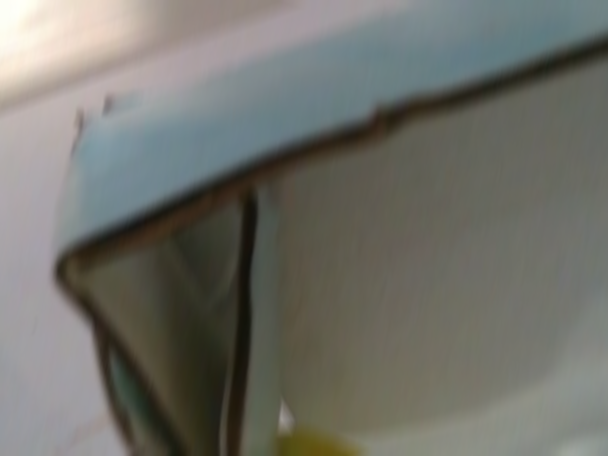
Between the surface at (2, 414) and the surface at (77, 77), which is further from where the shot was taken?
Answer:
the surface at (77, 77)
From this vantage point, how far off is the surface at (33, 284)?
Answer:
10.1 inches
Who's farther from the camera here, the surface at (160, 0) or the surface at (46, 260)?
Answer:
the surface at (160, 0)
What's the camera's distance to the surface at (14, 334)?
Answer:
9.3 inches
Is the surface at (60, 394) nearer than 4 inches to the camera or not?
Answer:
no
